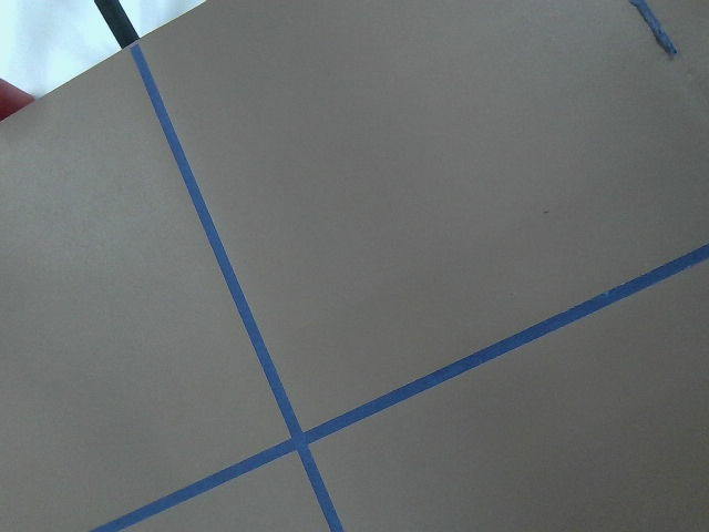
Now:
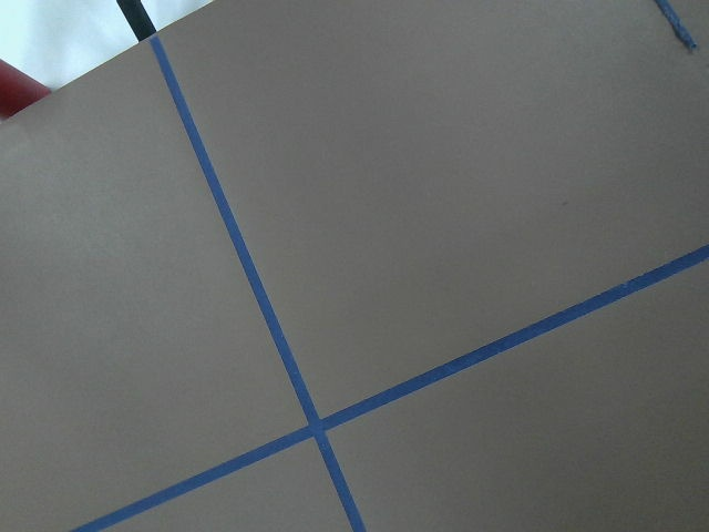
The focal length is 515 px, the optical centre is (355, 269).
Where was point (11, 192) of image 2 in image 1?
out of view
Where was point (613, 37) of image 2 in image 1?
[594, 43]
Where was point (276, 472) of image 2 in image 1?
[259, 485]
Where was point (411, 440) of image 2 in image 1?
[394, 452]
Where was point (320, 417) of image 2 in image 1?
[303, 430]
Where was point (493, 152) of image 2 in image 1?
[475, 161]
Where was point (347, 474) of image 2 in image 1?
[330, 487]
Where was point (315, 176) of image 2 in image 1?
[296, 186]
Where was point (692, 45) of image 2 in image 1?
[673, 52]
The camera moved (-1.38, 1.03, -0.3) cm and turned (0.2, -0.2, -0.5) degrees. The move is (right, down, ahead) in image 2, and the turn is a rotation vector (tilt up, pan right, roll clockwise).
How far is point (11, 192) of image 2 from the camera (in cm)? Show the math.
Same point in image 1: out of view, so can't triangulate
Estimated depth ~ 50.6 cm
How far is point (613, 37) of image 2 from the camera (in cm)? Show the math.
Same point in image 1: (594, 43)
Lens distortion: small
With the camera's turn undone = (594, 43) rotated by (-0.2, 0.2, 0.5) degrees = (598, 47)
Parallax in x = 598 - 613 = -15 px
Pixels from centre = 598 - 355 = 243 px
Depth = (focal length * move right - pixels from centre * move ahead) / parallax = (515 * (-1.38) - 243 * (-0.3)) / (-15) = (-710.7 - (-72.9)) / (-15) = -637.8 / (-15) = 42.5 cm
